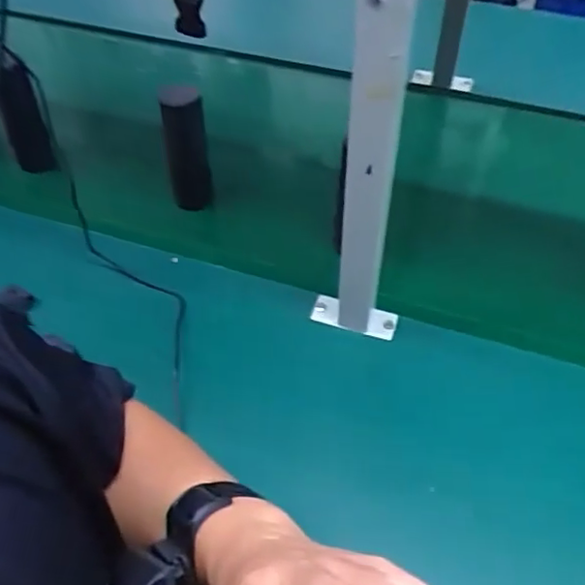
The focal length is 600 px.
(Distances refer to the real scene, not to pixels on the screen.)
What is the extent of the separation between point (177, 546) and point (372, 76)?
1.191 ft

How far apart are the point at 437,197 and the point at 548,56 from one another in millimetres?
728

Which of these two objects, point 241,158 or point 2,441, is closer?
point 2,441

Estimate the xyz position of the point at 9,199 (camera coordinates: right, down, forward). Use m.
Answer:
(-0.418, -0.138, 0.885)

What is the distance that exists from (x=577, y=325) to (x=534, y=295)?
6.9 cm

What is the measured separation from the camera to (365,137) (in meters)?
0.538

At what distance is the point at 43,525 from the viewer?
0.285 metres

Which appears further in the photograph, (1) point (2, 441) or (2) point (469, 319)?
(2) point (469, 319)

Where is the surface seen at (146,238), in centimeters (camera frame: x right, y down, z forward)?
(-20.4, -7.5, 84.0)

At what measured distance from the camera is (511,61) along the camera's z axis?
54.45 inches

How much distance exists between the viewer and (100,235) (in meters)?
0.822

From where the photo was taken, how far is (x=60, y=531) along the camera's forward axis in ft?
0.980

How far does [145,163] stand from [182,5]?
1.573 ft

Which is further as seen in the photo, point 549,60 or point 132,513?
point 549,60

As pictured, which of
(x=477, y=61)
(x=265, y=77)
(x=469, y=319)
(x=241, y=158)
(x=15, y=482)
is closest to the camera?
(x=15, y=482)

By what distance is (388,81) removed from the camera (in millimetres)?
467

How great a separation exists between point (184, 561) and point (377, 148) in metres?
0.374

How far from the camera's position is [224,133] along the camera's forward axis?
3.161 feet

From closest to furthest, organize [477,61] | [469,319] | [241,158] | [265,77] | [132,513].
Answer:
[132,513]
[469,319]
[241,158]
[265,77]
[477,61]

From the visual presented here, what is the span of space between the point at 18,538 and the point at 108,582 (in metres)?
0.087

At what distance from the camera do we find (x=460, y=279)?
84.9 centimetres

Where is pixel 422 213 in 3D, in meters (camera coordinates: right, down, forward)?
(0.184, -0.112, 0.850)

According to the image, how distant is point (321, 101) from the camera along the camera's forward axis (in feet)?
4.125
